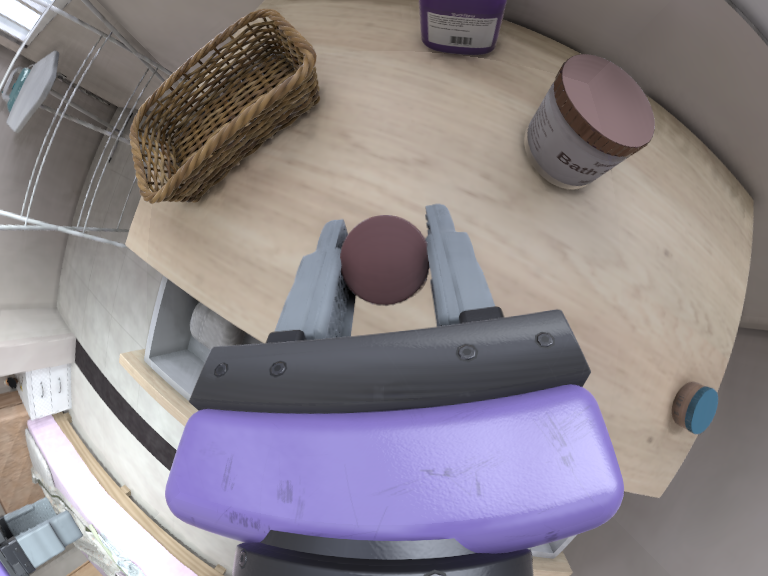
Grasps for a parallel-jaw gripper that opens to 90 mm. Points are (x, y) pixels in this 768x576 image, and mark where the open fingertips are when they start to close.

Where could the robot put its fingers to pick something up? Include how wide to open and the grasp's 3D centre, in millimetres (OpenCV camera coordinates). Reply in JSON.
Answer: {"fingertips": [[674, 433], [699, 373]], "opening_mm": 74, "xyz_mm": [344, 131, 198]}

